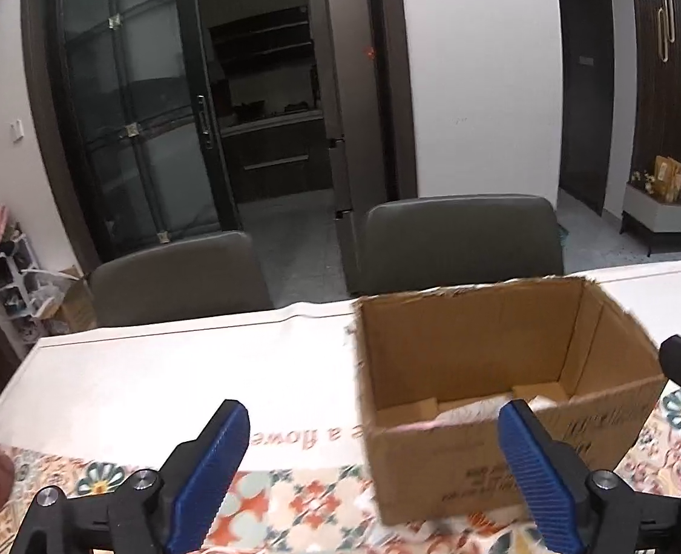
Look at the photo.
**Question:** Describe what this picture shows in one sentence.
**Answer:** An open cardboard box sits on a table with a patterned cover, with gripper fingers in the foreground and chairs and a doorway behind.

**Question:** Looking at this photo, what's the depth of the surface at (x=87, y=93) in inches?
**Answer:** about 47 in

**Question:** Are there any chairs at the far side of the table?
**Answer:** Yes, there are chairs there.

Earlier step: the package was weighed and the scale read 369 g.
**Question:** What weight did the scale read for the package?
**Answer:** The scale read 369 g.

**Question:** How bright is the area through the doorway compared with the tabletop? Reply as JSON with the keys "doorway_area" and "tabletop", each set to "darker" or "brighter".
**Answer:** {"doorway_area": "darker", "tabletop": "brighter"}

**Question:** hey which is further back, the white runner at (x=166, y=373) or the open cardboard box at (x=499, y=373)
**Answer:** the white runner

